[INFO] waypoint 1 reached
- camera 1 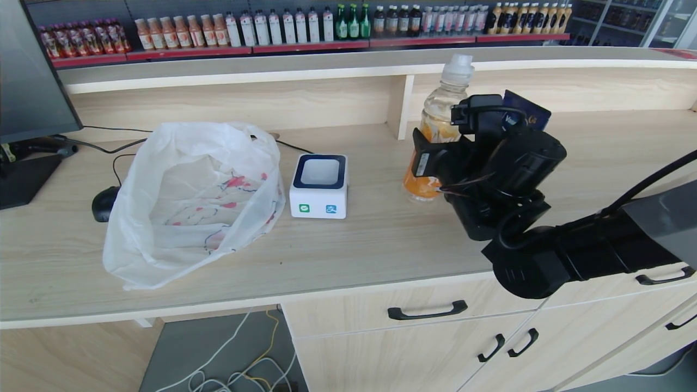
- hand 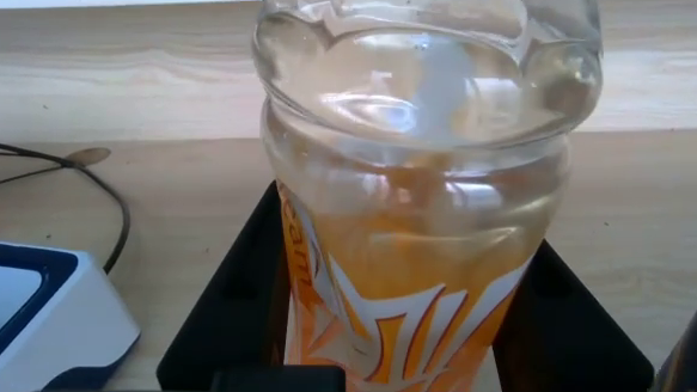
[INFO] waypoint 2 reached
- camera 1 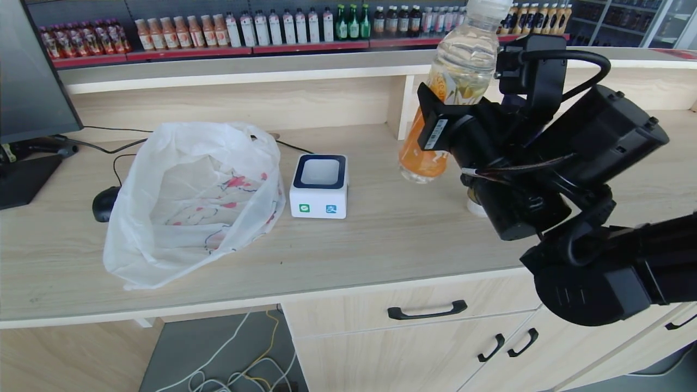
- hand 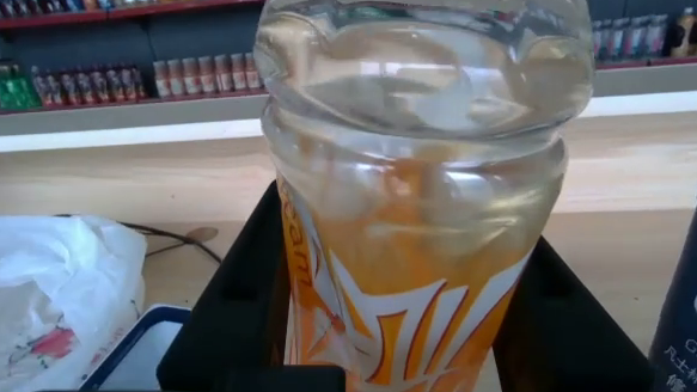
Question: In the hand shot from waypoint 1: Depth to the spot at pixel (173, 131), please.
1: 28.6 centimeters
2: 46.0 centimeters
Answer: 2

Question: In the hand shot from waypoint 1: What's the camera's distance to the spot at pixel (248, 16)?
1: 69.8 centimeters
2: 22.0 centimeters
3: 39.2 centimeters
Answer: 3

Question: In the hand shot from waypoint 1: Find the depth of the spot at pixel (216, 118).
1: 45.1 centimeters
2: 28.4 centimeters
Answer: 1

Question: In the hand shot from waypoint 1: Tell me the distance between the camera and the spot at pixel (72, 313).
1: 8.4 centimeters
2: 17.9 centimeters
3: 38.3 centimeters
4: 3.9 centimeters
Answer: 2

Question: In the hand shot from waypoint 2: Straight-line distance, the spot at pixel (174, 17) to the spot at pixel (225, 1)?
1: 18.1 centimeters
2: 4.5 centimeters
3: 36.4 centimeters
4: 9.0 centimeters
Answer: 3

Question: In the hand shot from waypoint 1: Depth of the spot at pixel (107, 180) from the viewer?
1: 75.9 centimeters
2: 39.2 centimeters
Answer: 2

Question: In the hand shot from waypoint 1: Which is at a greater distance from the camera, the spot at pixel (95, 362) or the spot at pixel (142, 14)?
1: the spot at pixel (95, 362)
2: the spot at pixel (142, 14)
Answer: 2

